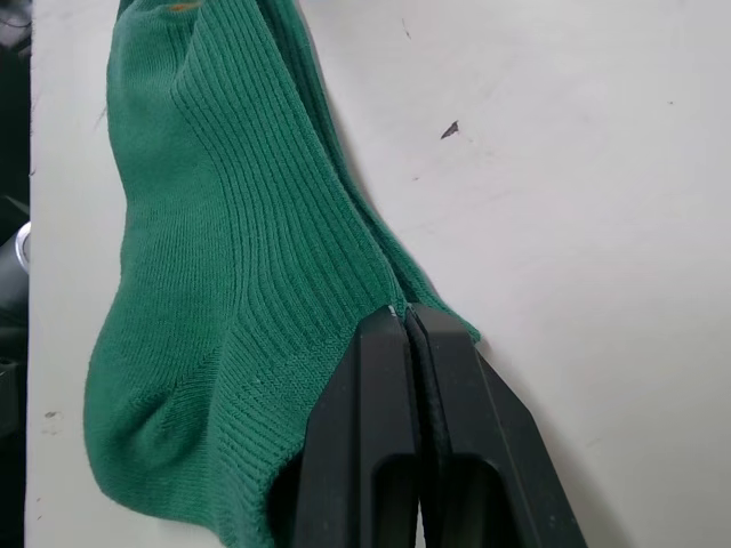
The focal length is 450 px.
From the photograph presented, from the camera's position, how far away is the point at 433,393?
6.5 centimetres

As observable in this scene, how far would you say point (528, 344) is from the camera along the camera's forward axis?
104 millimetres

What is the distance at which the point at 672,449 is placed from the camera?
9.1cm

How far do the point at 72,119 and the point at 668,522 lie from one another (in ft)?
0.81

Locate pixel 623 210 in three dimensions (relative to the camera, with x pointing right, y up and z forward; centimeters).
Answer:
(6.4, 1.6, 10.8)

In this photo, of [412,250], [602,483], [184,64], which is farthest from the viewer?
[184,64]

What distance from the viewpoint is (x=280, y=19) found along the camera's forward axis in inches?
5.77

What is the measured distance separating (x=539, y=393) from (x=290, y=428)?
0.06 metres

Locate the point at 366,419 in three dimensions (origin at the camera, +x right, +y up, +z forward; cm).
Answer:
(0.0, -2.0, 6.0)

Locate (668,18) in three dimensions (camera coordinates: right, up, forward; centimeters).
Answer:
(8.5, 7.1, 12.2)

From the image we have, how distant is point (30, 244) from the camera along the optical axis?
17.7 centimetres

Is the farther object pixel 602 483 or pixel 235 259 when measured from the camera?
pixel 235 259

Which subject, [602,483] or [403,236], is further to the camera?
[403,236]

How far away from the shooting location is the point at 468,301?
11.0 centimetres

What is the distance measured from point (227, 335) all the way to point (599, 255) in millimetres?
93

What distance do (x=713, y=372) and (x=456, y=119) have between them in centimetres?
8.9

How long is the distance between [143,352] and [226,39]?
0.10 meters

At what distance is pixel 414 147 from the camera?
0.13 metres

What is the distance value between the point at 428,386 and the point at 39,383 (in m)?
0.14

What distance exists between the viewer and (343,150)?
5.32 inches

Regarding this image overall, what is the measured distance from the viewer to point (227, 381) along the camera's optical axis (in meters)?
0.10

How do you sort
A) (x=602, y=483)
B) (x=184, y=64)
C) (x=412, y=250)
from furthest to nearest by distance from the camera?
(x=184, y=64) → (x=412, y=250) → (x=602, y=483)

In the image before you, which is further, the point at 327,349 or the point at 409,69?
the point at 409,69
